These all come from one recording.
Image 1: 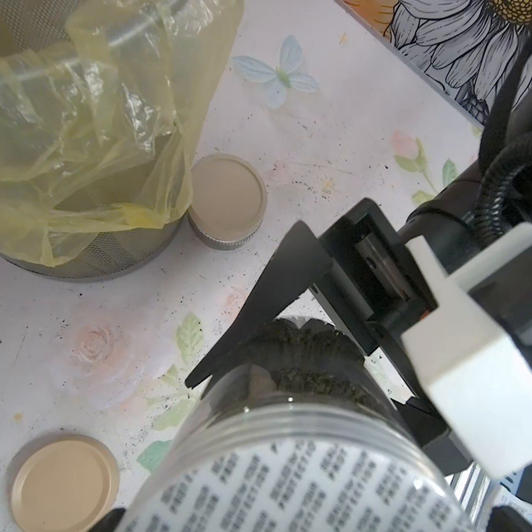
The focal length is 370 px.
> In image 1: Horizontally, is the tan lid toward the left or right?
left
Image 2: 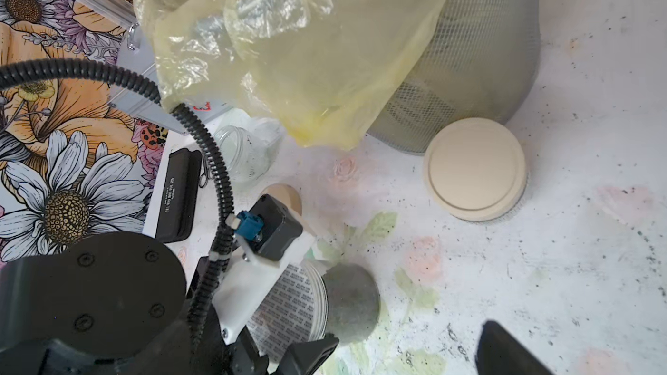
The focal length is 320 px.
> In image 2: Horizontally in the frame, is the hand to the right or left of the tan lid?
left
